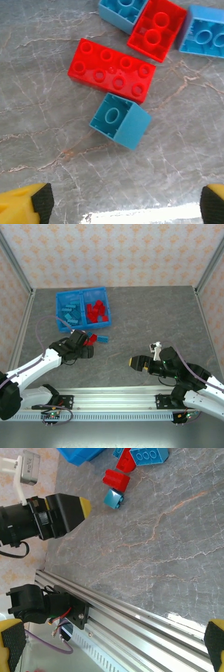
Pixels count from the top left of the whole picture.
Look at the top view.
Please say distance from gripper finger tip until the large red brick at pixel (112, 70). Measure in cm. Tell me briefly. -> Estimated at 10 centimetres.
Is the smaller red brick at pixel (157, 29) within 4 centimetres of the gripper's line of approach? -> no
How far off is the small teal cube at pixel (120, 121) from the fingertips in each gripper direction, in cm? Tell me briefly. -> 1 centimetre left, 0 centimetres up and 7 centimetres forward from the fingertips.
